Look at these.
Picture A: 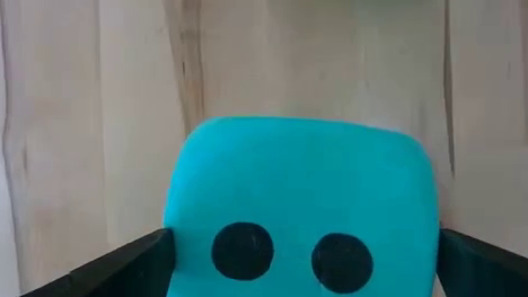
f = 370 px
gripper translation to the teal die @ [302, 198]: left: 1 millimeter, up: 13 millimeters, forward: 4 millimeters
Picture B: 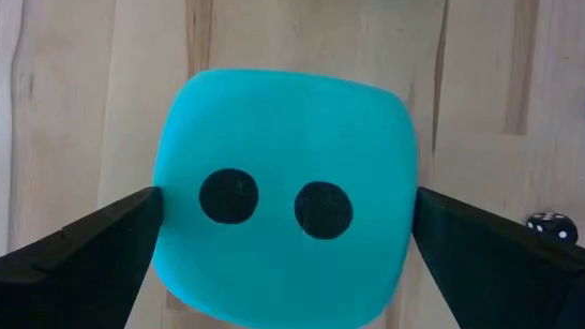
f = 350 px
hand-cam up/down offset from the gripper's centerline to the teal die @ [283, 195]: up: 2 millimeters
